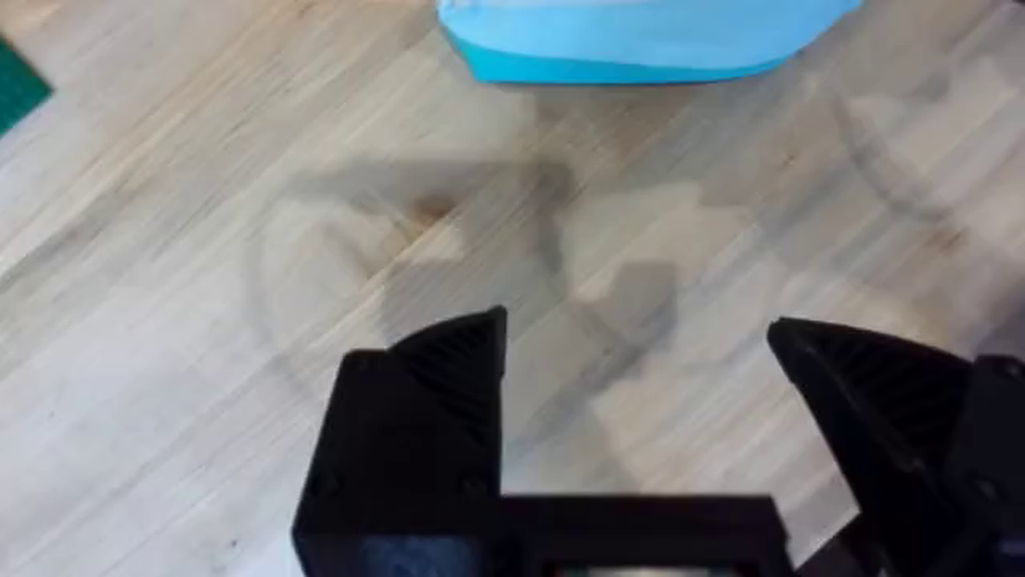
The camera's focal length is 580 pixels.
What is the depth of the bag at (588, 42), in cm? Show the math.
Physical size ≈ 21.7 cm
Opposite edges: (452, 42), (811, 42)
Size in the image = 811 − 452 = 359 px
Distance = focal length × physical size / size in the image = 580 × 21.7 / 359 = 35.1 cm
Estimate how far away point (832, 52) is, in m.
0.40
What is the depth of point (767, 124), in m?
0.40
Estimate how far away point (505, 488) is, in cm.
38.8
